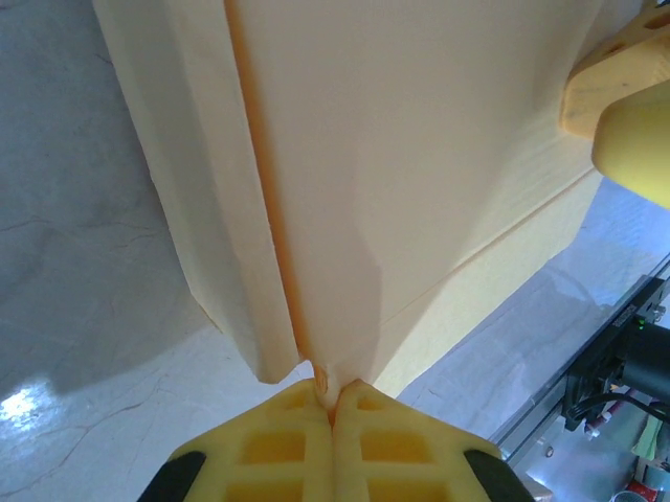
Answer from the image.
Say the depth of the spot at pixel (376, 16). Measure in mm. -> 63 millimetres
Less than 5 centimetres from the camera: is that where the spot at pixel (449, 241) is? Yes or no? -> No
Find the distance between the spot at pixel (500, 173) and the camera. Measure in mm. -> 103 millimetres
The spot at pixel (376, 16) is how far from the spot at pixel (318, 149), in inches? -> 0.9 inches
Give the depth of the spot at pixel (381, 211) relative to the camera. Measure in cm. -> 7.8 centimetres
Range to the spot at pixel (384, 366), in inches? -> 3.8 inches
